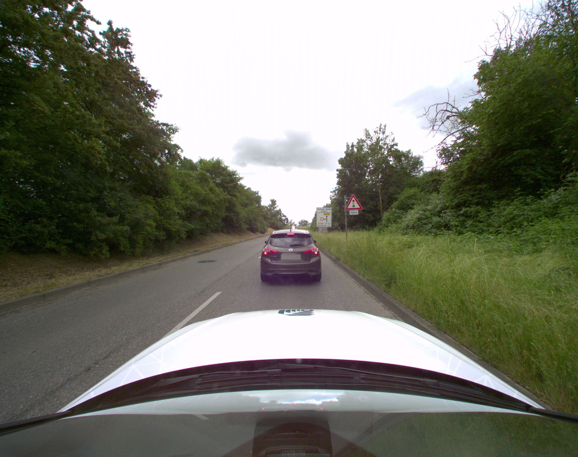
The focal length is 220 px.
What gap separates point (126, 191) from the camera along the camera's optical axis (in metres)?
9.75

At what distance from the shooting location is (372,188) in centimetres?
2983

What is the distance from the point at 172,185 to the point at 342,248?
411 inches

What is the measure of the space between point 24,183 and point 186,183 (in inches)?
367

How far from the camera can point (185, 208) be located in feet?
44.3

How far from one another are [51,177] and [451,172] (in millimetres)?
20220

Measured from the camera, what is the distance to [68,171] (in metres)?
7.37

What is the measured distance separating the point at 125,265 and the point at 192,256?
3.53 meters

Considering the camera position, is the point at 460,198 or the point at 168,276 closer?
the point at 168,276

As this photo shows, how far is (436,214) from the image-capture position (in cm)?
1448

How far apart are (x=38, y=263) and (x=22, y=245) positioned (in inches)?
25.6

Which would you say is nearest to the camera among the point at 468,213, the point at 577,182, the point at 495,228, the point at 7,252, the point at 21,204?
the point at 7,252

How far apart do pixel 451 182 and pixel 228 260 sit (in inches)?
573

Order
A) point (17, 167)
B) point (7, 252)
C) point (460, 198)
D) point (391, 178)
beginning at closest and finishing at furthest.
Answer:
point (17, 167), point (7, 252), point (460, 198), point (391, 178)

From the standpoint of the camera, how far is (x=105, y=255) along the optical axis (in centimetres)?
806

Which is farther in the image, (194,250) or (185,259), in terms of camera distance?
(194,250)

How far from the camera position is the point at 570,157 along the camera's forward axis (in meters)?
9.08

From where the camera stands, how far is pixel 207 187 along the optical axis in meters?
17.0

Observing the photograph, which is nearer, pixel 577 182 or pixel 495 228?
pixel 577 182

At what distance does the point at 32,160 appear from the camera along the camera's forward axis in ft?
17.7

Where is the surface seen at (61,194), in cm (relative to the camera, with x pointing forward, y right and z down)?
(765, -818, -114)

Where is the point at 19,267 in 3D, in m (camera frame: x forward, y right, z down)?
(6.01, -7.61, 1.11)

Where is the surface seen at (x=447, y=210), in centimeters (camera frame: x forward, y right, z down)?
(1331, 950, -104)
